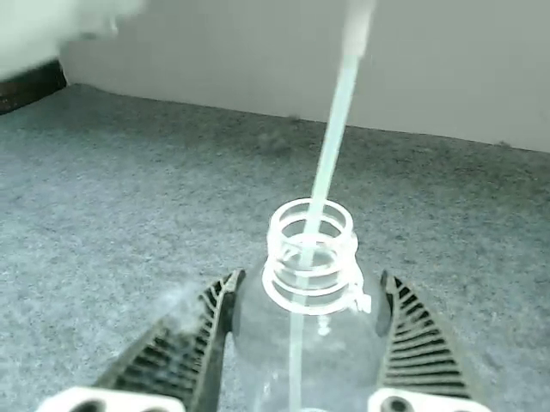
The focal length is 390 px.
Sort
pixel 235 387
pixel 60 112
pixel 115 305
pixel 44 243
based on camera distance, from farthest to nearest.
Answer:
pixel 60 112 > pixel 44 243 > pixel 115 305 > pixel 235 387

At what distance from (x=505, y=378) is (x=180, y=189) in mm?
311

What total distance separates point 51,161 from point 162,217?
0.685ft

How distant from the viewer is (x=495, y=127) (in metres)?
0.41

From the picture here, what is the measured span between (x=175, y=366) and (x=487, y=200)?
32.4 centimetres

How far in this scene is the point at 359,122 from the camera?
0.48 metres

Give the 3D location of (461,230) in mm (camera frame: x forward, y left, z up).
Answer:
(311, -141, -19)

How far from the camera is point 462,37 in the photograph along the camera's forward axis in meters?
0.38

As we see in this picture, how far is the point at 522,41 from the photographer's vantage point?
35.7cm

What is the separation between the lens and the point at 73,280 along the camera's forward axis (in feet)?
0.97

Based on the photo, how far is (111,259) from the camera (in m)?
0.31

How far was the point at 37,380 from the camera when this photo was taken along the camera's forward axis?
0.756 feet

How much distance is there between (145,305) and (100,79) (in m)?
0.52

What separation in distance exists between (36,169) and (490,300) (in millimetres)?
476

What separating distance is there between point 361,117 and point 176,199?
9.52 inches

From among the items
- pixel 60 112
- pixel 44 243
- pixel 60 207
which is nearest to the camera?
pixel 44 243

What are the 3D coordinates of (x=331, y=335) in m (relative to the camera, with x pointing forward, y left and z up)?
(0.107, -0.013, -0.035)

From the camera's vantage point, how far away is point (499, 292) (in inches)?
10.16

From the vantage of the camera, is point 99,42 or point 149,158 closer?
point 149,158

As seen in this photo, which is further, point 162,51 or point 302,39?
point 162,51

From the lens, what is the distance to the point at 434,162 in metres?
0.40

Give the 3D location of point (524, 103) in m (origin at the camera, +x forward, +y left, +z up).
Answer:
(0.384, -0.237, 0.102)

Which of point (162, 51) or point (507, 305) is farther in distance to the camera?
point (162, 51)
